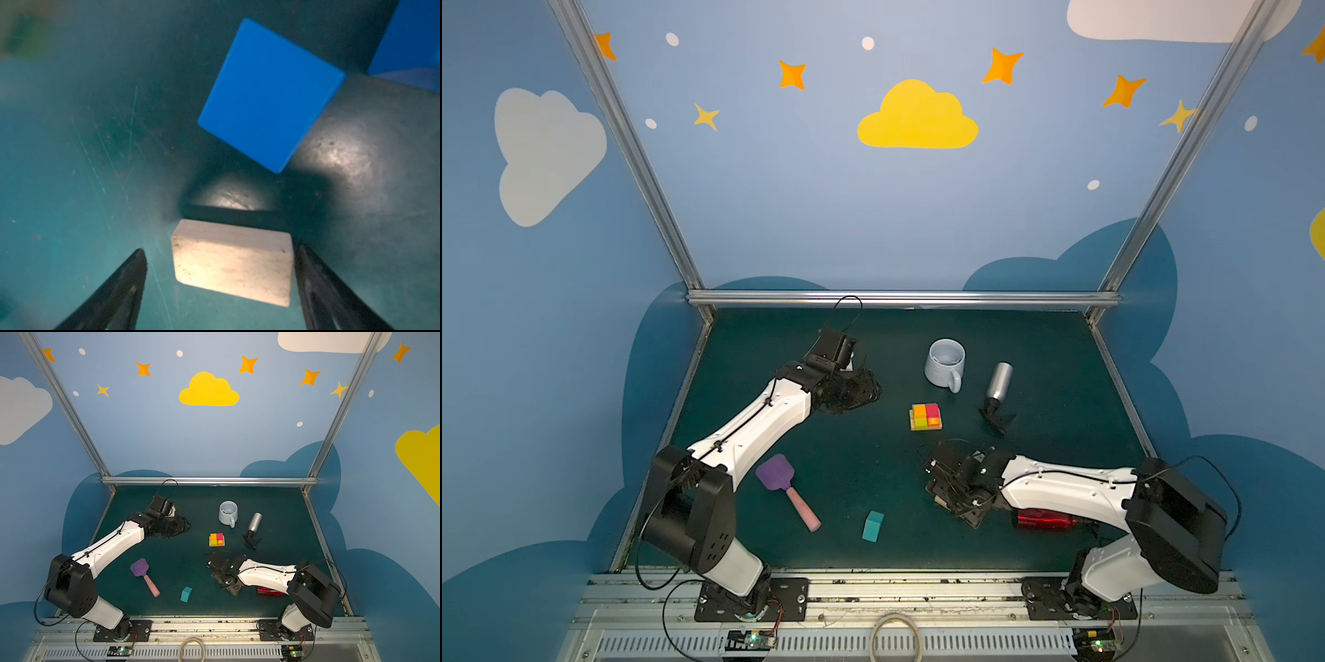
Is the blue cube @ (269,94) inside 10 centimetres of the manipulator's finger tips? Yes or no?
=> yes
